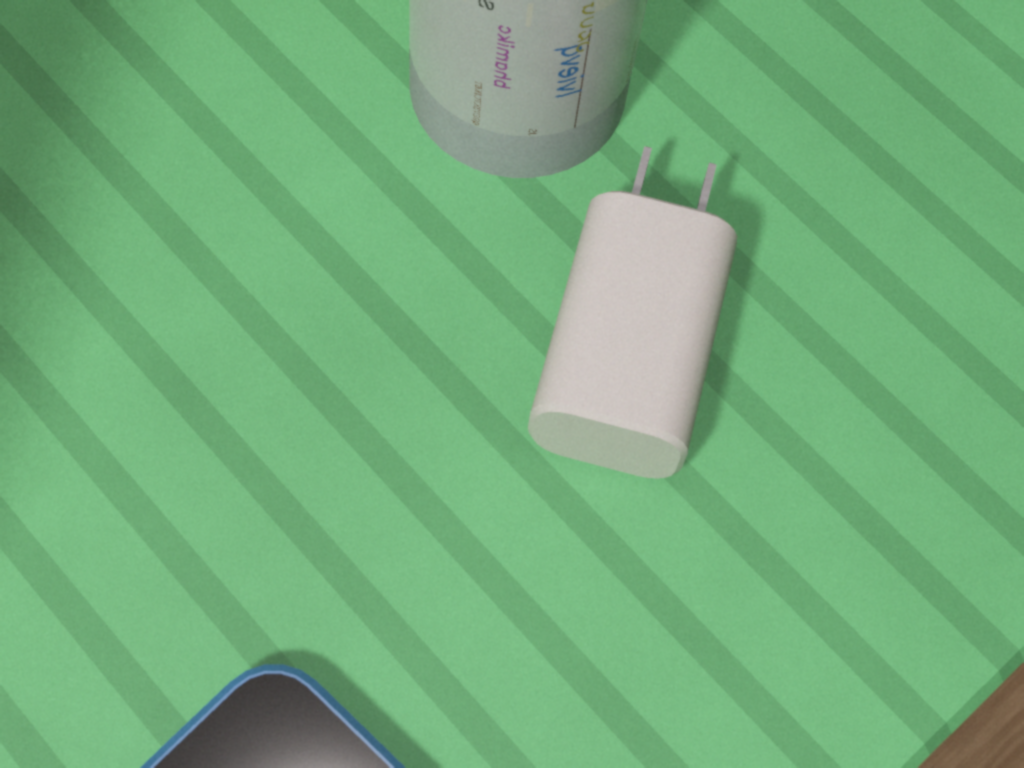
**What's the range from the camera to the plug at (634, 332)? Use a full sentence.**
The distance between the lens and the plug at (634, 332) is 29.9 cm.

**How far is point (670, 358) from where the picture was taken? Use a full sentence.**
From the viewpoint of this photo, point (670, 358) is 29.7 cm away.

**depth of point (318, 575)
Use a full sentence.**
In camera coordinates, point (318, 575) has a depth of 29.8 cm.

**what depth is point (583, 449) at
Use a full sentence.**
The photo places point (583, 449) at a depth of 30.4 cm.

**Determine whether point (425, 757) or point (465, 153) is closer to the camera. Use a full sentence.**
Of point (425, 757) and point (465, 153), the shallower in depth is point (425, 757).

